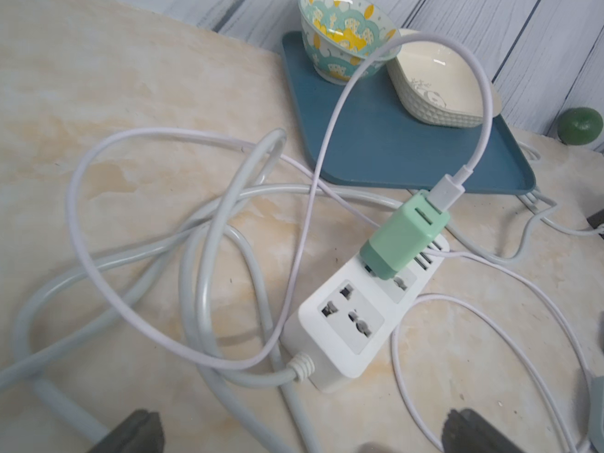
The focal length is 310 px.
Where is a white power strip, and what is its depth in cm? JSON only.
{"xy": [340, 326], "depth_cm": 17.4}
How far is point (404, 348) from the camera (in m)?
0.22
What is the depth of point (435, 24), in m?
0.41
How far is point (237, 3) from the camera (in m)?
0.34
